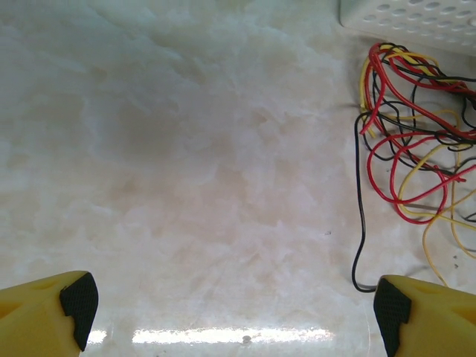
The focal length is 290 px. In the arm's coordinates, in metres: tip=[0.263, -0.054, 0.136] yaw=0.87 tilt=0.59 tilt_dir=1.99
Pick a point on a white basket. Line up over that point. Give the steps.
White basket: pixel (443, 24)
Going straight down, the gripper lands at: (186, 239)
Offset right in the picture ≈ 0.201 m
Offset up in the picture ≈ 0.173 m
Picture right, in the arm's axes = (cos(yaw), sin(yaw)) = (cos(0.87), sin(0.87)) = (0.645, 0.764)
Picture up, in the arm's axes = (-sin(yaw), cos(yaw)) = (-0.764, 0.645)
Move = offset right × picture right + offset up × picture up = 0.201 × (0.645, 0.764) + 0.173 × (-0.764, 0.645) = (-0.003, 0.265) m
Goal = tip + move = (0.263, -0.054) + (-0.003, 0.265) = (0.260, 0.211) m
Distance to move = √((-0.003)² + 0.265²) = 0.265 m
Lined up before the move (within 0.02 m)? 0.265 ≥ 0.02, so no
